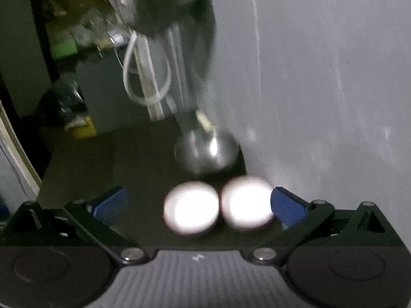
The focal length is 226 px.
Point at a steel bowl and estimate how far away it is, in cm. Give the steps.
Position in the image: (206, 152)
Edge pixels: (174, 152), (239, 152)
Span in pixels = 239 - 174 = 65 px
Physical span: about 13.1 cm
Depth = focal length * physical span / span in pixels = 226 * 13.1 / 65 = 45.5 cm
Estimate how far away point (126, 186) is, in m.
0.444
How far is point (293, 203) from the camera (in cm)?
10.4
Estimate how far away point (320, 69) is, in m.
0.178
